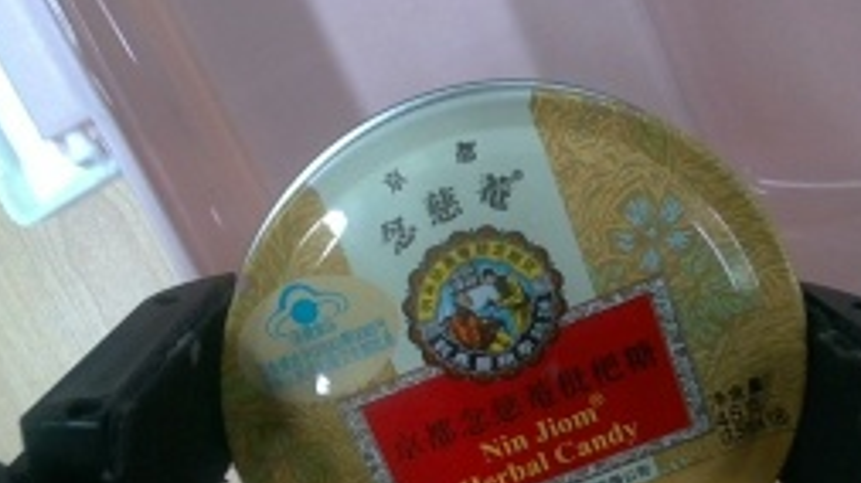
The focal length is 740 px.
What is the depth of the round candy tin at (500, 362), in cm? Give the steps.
True size: about 6.5 cm
Edges: (229, 362), (804, 362)
Size in the image = 804 - 229 = 575 px
Distance = focal length * true size / size in the image = 740 * 6.5 / 575 = 8.4 cm
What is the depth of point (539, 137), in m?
0.076
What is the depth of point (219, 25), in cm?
23.2
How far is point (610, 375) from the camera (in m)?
0.081
